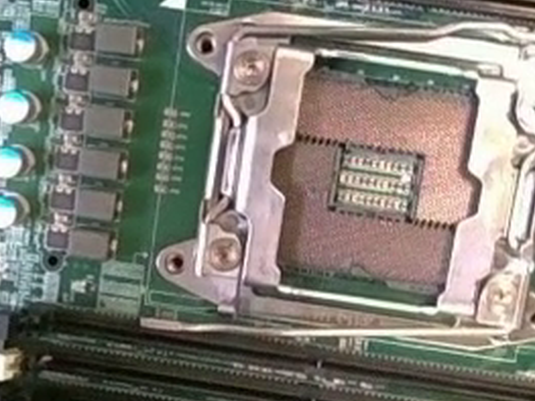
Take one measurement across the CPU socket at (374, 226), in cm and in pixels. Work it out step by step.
Physical size ≈ 7.5 cm
Opposite edges: (366, 333), (389, 29)
Size in the image = sqrt((389 - 366)^2 + (333 - 29)^2) = 305 px
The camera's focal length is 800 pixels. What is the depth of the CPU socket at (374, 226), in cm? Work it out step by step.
Depth = focal length * physical size / size in the image = 800 * 7.5 / 305 = 19.7 cm
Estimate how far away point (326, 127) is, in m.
0.198
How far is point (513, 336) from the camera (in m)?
0.202
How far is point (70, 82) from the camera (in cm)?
20.3
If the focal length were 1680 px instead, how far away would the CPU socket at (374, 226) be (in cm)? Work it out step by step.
Depth = focal length * physical size / size in the image = 1680 * 7.5 / 305 = 41.3 cm
